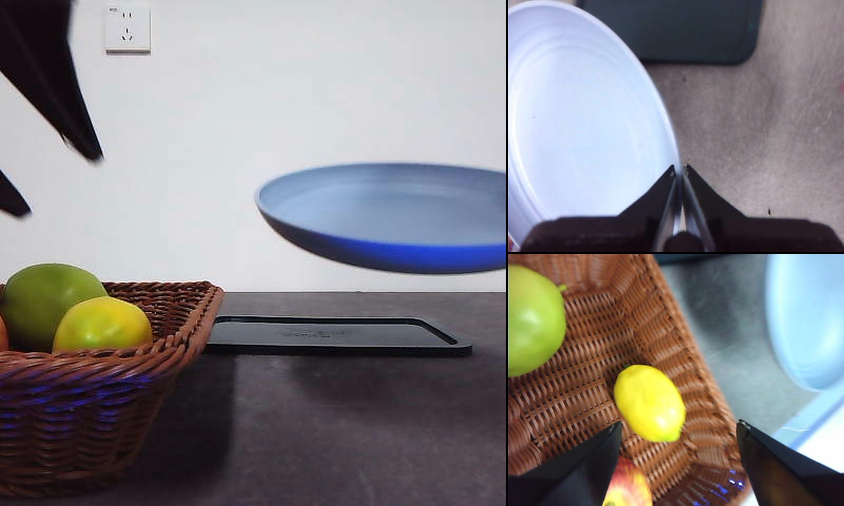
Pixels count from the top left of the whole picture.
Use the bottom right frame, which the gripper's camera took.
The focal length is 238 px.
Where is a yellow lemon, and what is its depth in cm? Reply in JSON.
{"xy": [650, 402], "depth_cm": 20.3}
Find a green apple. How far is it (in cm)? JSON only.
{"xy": [531, 319], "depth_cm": 16.5}
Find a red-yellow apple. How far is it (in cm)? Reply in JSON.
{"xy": [629, 485], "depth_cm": 17.5}
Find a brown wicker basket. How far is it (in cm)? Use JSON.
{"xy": [592, 333], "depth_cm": 24.4}
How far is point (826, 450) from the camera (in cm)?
39.8
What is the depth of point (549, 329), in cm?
17.7
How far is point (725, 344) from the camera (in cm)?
33.5
